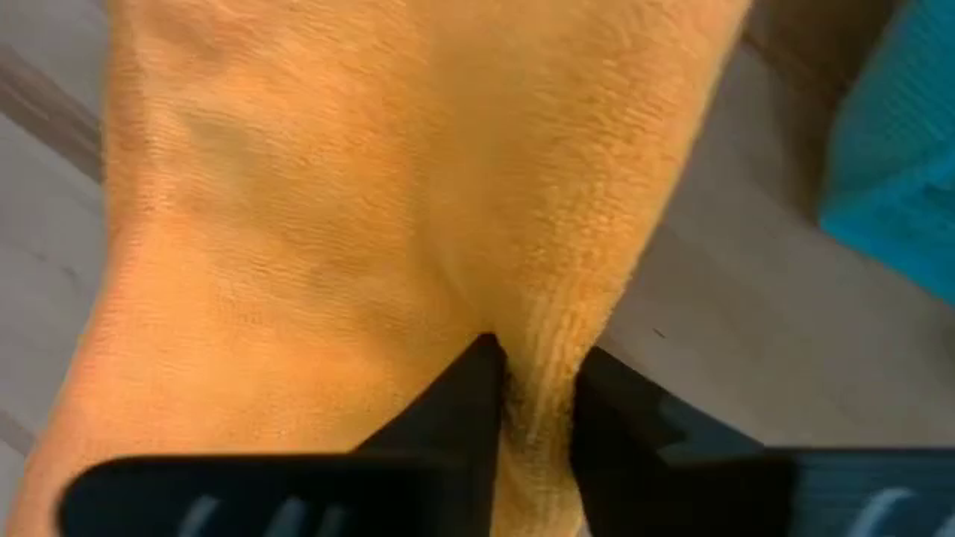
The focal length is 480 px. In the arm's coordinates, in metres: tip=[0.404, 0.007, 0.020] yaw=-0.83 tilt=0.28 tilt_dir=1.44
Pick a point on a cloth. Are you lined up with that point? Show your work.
Cloth: at (533, 372)
Spot straight below the gripper: (531, 351)
Gap right in the image ≈ 0.001 m
Gap up in the image ≈ 0.001 m
Image right, in the arm's axes = (cos(yaw), sin(yaw)) = (cos(-0.83), sin(-0.83)) = (0.675, -0.738)
Image up, in the arm's axes = (-sin(yaw), cos(yaw)) = (0.738, 0.675)
Move = gap right × image right + gap up × image up = 0.001 × (0.675, -0.738) + 0.001 × (0.738, 0.675) = (0.001, 0.000) m
New position = tip + move = (0.404, 0.007) + (0.001, 0.000) = (0.405, 0.007) m
Distance to move = √(0.001² + 0.000²) = 0.001 m
Lined up (within 0.02 m)? 0.001 < 0.02, so yes
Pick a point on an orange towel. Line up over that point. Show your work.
Orange towel: at (545, 322)
Spot straight below the gripper: (531, 351)
Gap right in the image ≈ 0.004 m
Gap up in the image ≈ 0.010 m
Image right, in the arm's axes = (cos(yaw), sin(yaw)) = (cos(-0.83), sin(-0.83)) = (0.675, -0.738)
Image up, in the arm's axes = (-sin(yaw), cos(yaw)) = (0.738, 0.675)
Move = gap right × image right + gap up × image up = 0.004 × (0.675, -0.738) + 0.010 × (0.738, 0.675) = (0.010, 0.004) m
New position = tip + move = (0.404, 0.007) + (0.010, 0.004) = (0.414, 0.011) m
Distance to move = √(0.010² + 0.004²) = 0.011 m
Lined up before moving (within 0.02 m)? 0.011 < 0.02, so yes
